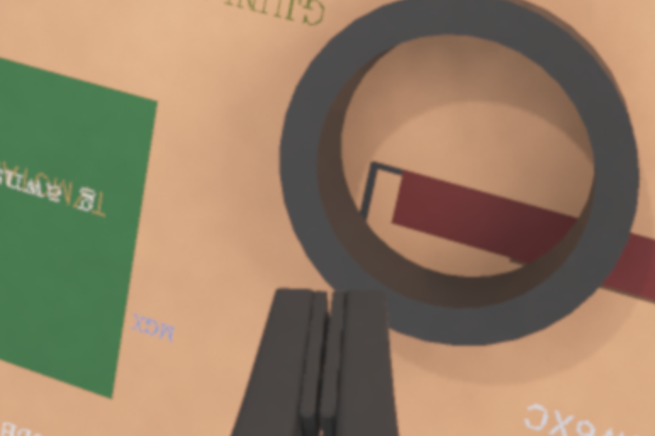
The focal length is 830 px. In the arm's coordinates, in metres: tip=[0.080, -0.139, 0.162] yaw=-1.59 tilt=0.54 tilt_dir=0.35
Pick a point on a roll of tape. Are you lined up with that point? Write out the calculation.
Roll of tape: at (406, 280)
Going straight down, the gripper lands at: (452, 147)
Gap right in the image: about -0.009 m
Gap up in the image: about -0.037 m
Image right, in the arm's axes = (cos(yaw), sin(yaw)) = (cos(-1.59), sin(-1.59)) = (-0.019, -1.000)
Image up, in the arm's axes = (-sin(yaw), cos(yaw)) = (1.000, -0.019)
Move = gap right * image right + gap up * image up = -0.009 * (-0.019, -1.000) + (-0.037) * (1.000, -0.019) = (-0.037, 0.010) m
New position = tip + move = (0.080, -0.139) + (-0.037, 0.010) = (0.043, -0.129) m
Length of the move = sqrt((-0.037)^2 + 0.010^2) = 0.038 m
Lined up (within 0.02 m)? 0.038 >= 0.02, so no
